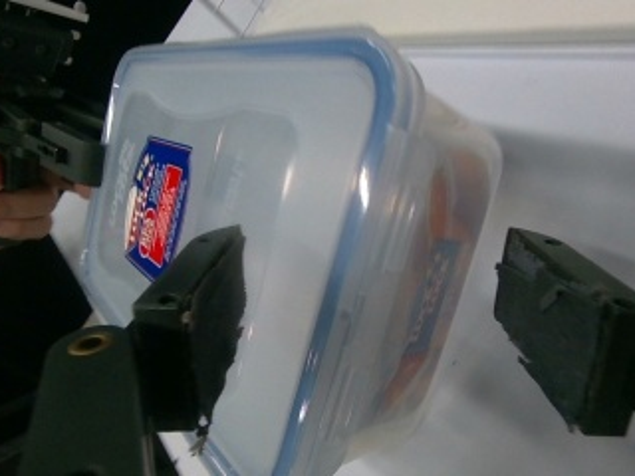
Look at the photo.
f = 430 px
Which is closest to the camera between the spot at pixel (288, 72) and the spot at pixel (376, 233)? The spot at pixel (376, 233).
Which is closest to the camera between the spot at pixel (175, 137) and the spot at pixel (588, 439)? The spot at pixel (588, 439).
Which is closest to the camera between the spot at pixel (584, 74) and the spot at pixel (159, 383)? The spot at pixel (159, 383).
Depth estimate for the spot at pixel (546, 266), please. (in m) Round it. 0.08 metres.
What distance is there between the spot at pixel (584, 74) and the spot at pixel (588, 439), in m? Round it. 0.13 metres.
